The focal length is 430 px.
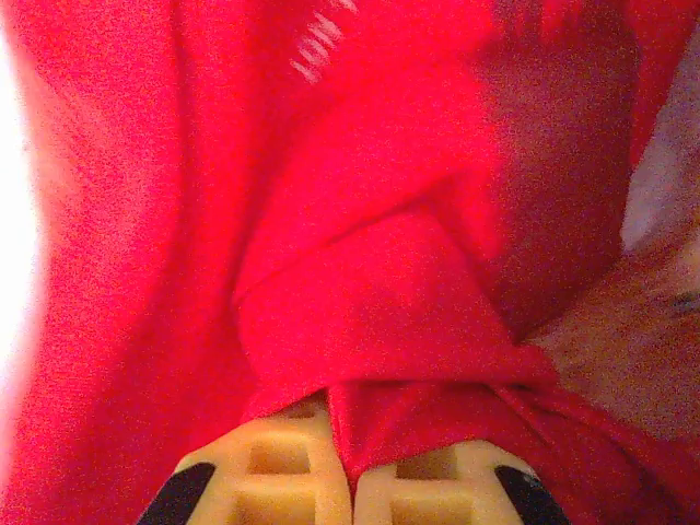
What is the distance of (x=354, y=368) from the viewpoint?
7.3cm

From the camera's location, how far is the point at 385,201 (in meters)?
0.089

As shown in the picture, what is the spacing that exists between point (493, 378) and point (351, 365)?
0.027 m

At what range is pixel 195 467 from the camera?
0.063 meters

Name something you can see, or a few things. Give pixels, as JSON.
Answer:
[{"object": "t-shirt", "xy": [361, 295]}]

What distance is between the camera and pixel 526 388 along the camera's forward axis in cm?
8.1

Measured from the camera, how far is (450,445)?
6.9 centimetres

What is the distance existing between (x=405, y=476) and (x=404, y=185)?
0.179ft

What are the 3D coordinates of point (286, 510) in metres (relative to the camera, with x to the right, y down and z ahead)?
(-0.009, 0.035, 0.060)

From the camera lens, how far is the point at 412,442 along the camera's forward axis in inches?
2.74

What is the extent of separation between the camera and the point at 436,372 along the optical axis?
0.246ft

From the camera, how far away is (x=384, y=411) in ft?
0.234

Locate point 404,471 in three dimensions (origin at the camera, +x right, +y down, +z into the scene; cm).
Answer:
(0.9, 3.4, 7.0)

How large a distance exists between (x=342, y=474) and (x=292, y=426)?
0.015m
